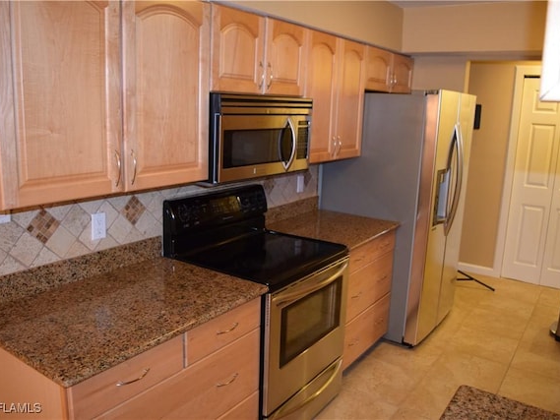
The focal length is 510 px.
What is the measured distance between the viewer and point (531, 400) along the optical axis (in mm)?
2983

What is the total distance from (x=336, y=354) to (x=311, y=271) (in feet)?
2.22

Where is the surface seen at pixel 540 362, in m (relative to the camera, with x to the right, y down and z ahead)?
(1.78, 1.04, 3.44)

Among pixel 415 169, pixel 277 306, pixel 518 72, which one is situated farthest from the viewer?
pixel 518 72

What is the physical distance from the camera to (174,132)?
2.06m

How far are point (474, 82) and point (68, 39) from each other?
411 centimetres

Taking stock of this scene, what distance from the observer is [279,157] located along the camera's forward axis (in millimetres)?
2571

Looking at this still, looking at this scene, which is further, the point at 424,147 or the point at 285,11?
the point at 424,147

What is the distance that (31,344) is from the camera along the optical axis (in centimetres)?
161

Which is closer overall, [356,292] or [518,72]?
[356,292]

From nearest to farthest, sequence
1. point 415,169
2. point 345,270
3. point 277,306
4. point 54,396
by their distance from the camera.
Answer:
1. point 54,396
2. point 277,306
3. point 345,270
4. point 415,169

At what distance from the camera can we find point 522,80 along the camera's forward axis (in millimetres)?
4620

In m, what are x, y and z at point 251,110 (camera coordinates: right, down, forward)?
(-0.13, -0.45, 2.32)

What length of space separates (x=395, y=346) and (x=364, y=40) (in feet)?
6.88

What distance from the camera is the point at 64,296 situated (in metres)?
1.98

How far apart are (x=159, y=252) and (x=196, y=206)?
11.6 inches

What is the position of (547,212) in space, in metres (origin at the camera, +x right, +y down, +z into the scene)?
(2.51, 0.03, 4.72)

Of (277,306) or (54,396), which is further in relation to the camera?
(277,306)

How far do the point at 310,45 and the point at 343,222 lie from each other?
3.93 ft

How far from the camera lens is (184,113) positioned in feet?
6.83

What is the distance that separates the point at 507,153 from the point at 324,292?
3.06m

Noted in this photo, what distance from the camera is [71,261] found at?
83.3 inches

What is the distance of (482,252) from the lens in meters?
5.11
